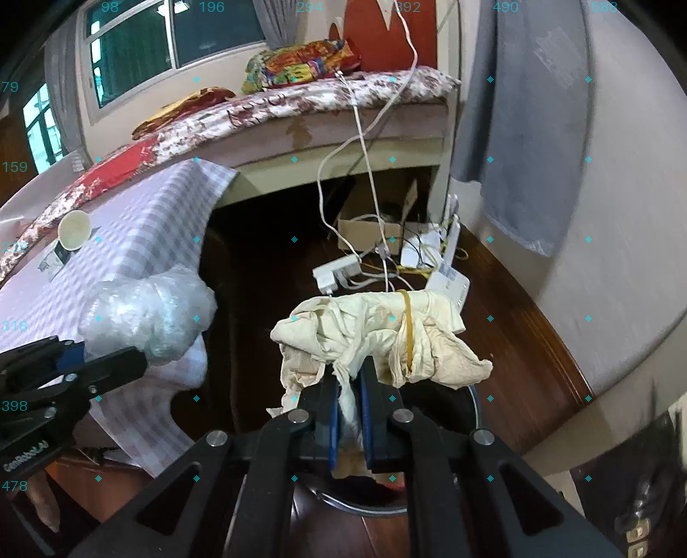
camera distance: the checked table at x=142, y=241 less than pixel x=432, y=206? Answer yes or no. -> Yes.
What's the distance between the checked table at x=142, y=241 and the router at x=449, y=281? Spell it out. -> Six hundred ninety-five millimetres.
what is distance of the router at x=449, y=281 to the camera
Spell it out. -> Six hundred ninety millimetres.
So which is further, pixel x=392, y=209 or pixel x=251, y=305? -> Pixel x=392, y=209.
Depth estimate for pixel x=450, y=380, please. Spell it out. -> One hundred thirty-one millimetres.
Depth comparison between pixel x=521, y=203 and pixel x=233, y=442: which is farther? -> Pixel x=521, y=203.
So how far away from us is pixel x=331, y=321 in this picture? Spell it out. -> One hundred eighteen millimetres.
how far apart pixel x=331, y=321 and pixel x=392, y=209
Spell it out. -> Nine hundred millimetres.
